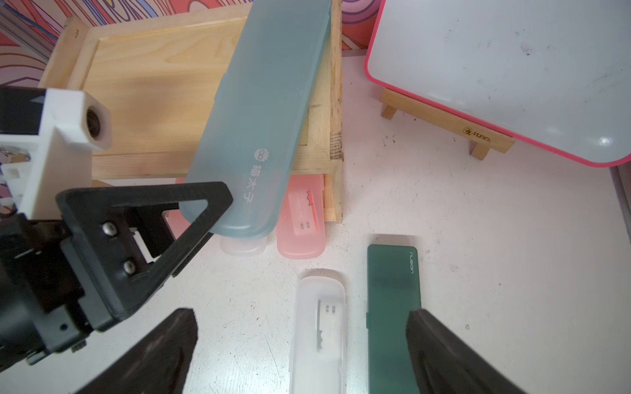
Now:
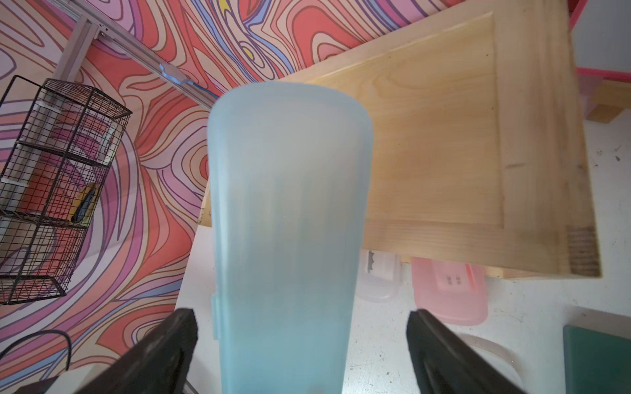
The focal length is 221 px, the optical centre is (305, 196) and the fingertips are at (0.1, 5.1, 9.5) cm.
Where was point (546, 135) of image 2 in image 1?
[328, 84]
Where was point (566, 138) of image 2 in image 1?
[334, 83]
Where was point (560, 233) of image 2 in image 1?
[327, 138]
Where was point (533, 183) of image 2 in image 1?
[321, 114]
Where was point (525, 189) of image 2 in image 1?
[318, 119]
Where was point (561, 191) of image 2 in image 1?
[332, 117]
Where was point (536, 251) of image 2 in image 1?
[322, 156]
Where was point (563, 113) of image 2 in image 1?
[334, 68]
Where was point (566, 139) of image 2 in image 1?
[334, 84]
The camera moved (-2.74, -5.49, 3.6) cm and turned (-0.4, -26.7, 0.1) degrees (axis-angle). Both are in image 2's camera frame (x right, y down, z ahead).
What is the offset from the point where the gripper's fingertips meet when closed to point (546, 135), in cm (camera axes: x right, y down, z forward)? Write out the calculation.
Match in image 1: (328, 84)
Lens distortion: small
Without the rotation = (328, 84) rotated by (0.4, 26.7, -0.1) degrees = (447, 61)
Disparity in x = 447 − 546 = -99 px
Pixels from centre = 447 − 305 = 142 px
Depth = (focal length × move right − pixels from centre × move ahead) ÷ disparity = (221 × (-2.74) − 142 × 3.6) ÷ (-99) = (-605.54 − 511.2) ÷ (-99) = -1116.74 ÷ (-99) = 11.3 cm
Right of the camera ≈ 12.4 cm
Down from the camera ≈ -2.9 cm
From the fingertips = (right, down, depth) − fingertips = (12.4, -2.9, 11.3) − (0.1, 5.1, 9.5) = (12.3, -8.0, 1.8) cm
Between the fingers? no
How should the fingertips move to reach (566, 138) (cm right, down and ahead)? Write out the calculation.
Match in image 1: (334, 83)
Lens distortion: small
Without the rotation = (334, 83) rotated by (0.4, 26.7, -0.1) degrees = (455, 58)
Disparity in x = 455 − 566 = -111 px
Pixels from centre = 455 − 305 = 150 px
Depth = (focal length × move right − pixels from centre × move ahead) ÷ disparity = (221 × (-2.74) − 150 × 3.6) ÷ (-111) = (-605.54 − 540) ÷ (-111) = -1145.54 ÷ (-111) = 10.3 cm
Right of the camera = (x − centre x) × depth ÷ focal length = (566 − 305) × 10.3 ÷ 221 = 12.2 cm
Down from the camera = (y − centre y) × depth ÷ focal length = (138 − 196) × 10.3 ÷ 221 = -2.7 cm
From the fingertips = (right, down, depth) − fingertips = (12.2, -2.7, 10.3) − (0.1, 5.1, 9.5) = (12.1, -7.8, 0.8) cm
Between the fingers? no
